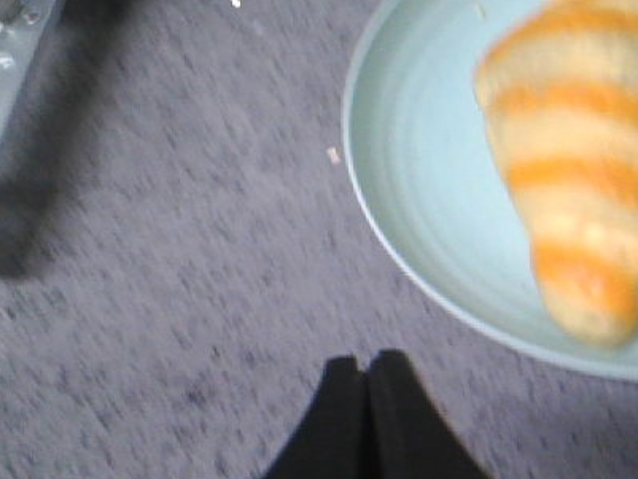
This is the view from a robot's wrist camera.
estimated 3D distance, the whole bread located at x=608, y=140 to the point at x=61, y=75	0.240 m
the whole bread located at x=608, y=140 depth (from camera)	0.226 m
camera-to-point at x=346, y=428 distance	0.091 m
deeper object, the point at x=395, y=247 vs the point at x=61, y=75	the point at x=61, y=75
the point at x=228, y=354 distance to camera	0.271 m
